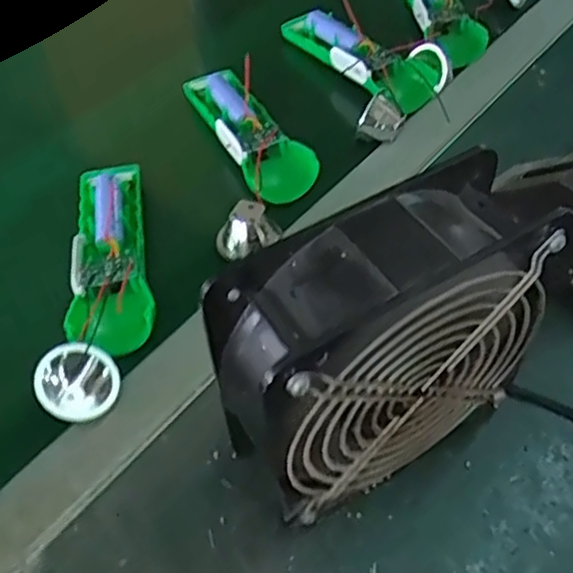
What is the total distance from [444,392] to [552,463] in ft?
0.292

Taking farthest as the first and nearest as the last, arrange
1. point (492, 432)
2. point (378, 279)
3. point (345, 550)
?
1. point (492, 432)
2. point (345, 550)
3. point (378, 279)

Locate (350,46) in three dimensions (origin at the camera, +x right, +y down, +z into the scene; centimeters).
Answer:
(4.7, -17.7, 50.9)

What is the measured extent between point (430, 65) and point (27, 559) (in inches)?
15.68

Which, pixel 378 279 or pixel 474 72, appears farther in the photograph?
pixel 474 72

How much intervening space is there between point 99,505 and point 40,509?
2.9 centimetres

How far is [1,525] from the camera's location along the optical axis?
0.344 m

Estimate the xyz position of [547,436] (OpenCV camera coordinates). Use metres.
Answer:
(0.140, 0.080, 0.369)

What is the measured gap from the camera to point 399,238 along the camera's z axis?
10.47 inches

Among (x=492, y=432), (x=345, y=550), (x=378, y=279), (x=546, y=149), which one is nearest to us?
(x=378, y=279)

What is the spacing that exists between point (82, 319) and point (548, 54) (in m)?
0.366

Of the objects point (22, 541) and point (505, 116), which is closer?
point (22, 541)

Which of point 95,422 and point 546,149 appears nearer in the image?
point 95,422

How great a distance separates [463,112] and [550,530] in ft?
0.903

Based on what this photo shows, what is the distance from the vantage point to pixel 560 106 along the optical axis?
492 mm

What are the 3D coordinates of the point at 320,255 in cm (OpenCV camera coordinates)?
(1.3, -1.2, 26.2)

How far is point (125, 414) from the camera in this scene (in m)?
0.378

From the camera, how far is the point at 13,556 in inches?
13.24

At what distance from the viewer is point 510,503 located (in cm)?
34.9

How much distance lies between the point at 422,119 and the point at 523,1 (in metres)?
0.148

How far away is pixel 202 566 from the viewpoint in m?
0.334

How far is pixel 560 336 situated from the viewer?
39.8 cm

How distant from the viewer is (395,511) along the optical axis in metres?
0.347
